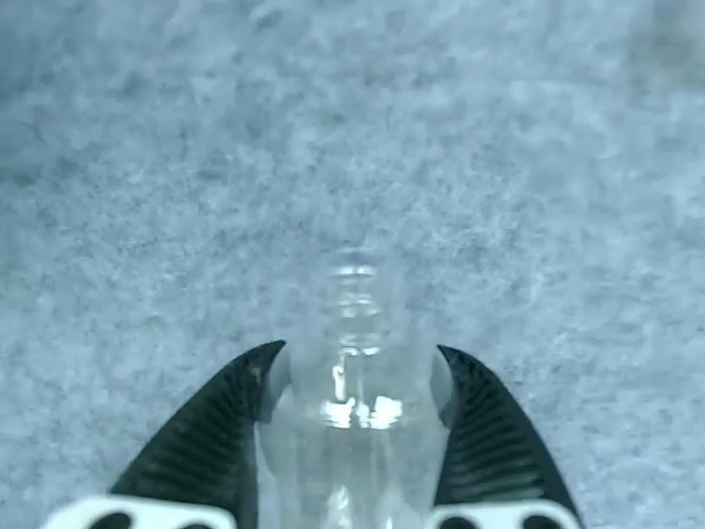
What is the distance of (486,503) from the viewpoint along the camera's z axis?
0.255ft

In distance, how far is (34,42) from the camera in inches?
4.18

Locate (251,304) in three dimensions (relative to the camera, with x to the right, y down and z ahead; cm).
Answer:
(-3.0, 1.1, 13.1)

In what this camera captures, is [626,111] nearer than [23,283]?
Yes

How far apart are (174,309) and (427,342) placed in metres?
0.068

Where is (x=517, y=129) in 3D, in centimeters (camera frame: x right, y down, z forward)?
(3.4, -3.0, 11.1)

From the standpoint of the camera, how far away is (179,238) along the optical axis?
0.408 ft

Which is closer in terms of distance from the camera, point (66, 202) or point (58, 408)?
point (66, 202)

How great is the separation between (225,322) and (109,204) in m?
0.041

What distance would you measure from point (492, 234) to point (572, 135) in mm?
28

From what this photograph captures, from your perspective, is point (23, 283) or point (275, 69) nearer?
point (275, 69)

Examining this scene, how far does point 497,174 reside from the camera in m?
0.115

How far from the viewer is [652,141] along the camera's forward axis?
0.364 feet

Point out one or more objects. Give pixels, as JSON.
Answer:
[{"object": "clear bottle", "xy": [353, 435]}]

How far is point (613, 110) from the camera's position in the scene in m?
0.108

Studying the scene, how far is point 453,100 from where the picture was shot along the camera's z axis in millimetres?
109

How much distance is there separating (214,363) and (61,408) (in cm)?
5.1

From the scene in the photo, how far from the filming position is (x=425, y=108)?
10.9cm
